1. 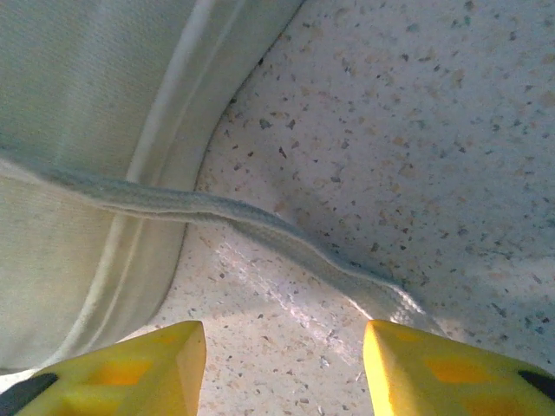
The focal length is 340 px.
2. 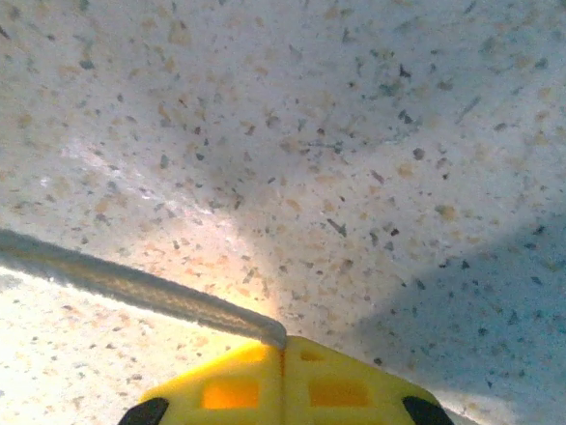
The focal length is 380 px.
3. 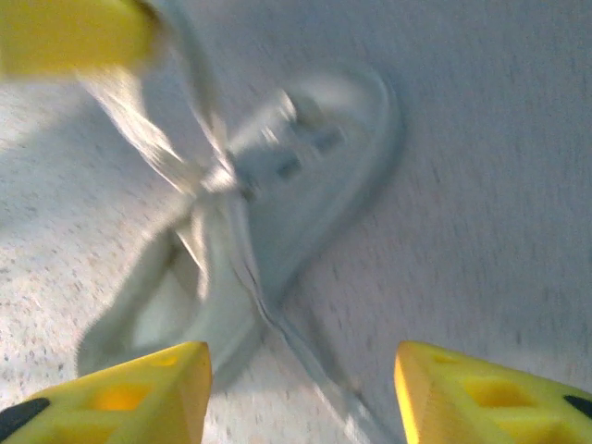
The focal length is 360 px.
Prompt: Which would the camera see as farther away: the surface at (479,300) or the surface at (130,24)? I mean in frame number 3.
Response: Depth comparison of the surface at (479,300) and the surface at (130,24): the farther is the surface at (479,300).

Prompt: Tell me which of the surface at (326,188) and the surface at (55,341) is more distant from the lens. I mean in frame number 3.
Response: In terms of distance to the camera, between the surface at (326,188) and the surface at (55,341) the larger belongs to the surface at (55,341).

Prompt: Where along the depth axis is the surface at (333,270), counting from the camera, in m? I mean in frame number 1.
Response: The range from the camera to the surface at (333,270) is 0.121 meters.

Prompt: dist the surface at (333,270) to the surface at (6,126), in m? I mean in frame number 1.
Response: Between the surface at (333,270) and the surface at (6,126), the distance is 0.099 meters.

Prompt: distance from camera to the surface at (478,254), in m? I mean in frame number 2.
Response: The photo places the surface at (478,254) at a depth of 0.081 meters.

